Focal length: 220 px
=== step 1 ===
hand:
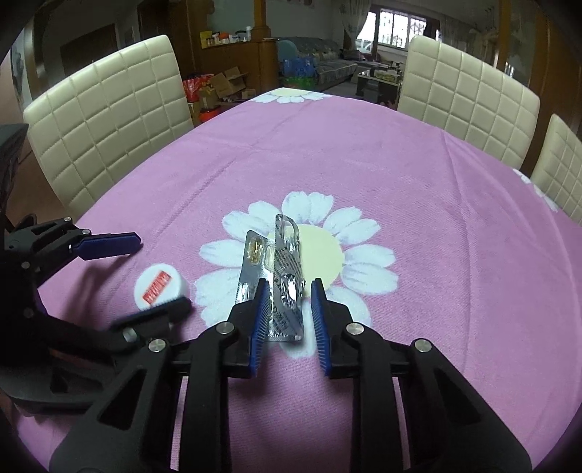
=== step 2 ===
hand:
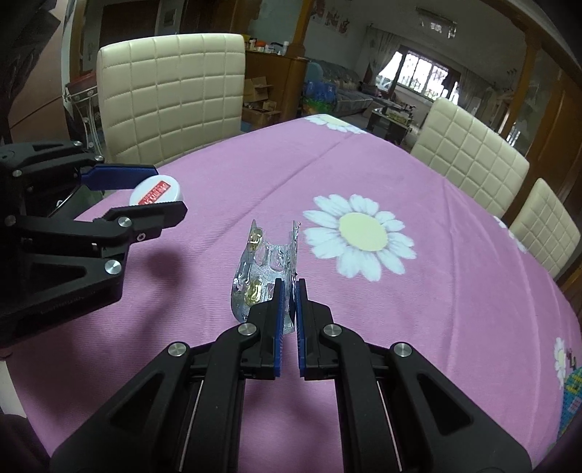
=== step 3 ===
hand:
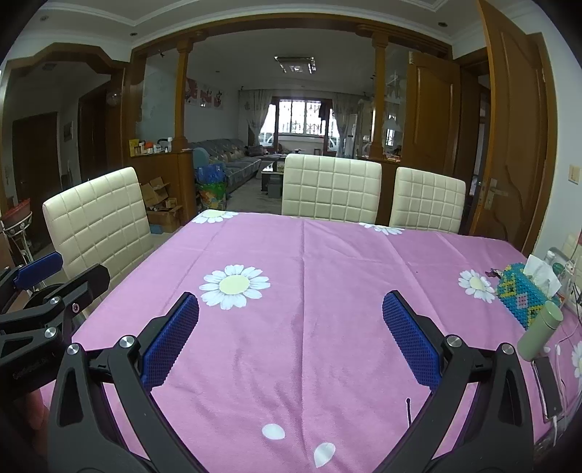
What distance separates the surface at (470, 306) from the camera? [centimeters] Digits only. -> 36.0
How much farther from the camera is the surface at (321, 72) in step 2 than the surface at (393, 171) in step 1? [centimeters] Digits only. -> 197.4
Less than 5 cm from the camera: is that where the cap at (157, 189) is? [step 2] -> no
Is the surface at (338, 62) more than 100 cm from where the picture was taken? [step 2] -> yes
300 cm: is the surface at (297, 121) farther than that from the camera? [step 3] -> yes
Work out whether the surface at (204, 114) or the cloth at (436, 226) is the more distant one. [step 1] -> surface at (204, 114)
